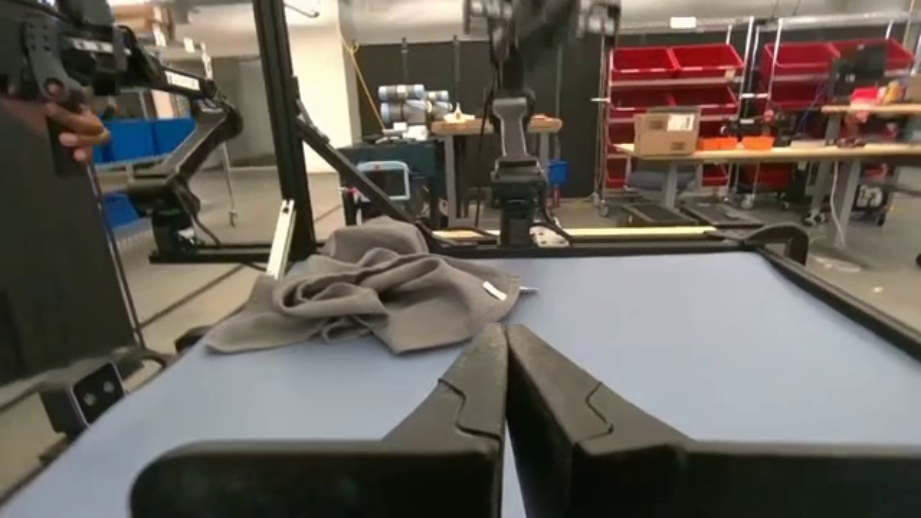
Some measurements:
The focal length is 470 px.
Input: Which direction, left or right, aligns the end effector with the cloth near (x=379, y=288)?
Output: left
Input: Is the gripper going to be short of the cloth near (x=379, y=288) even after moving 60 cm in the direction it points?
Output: Nope.
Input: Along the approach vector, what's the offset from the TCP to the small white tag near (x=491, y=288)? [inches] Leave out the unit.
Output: 16.1
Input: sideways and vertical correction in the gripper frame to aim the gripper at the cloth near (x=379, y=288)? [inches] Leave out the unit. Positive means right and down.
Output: (-4.1, 6.5)
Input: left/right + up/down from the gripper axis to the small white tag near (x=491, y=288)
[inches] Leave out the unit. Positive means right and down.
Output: (1.0, 6.6)
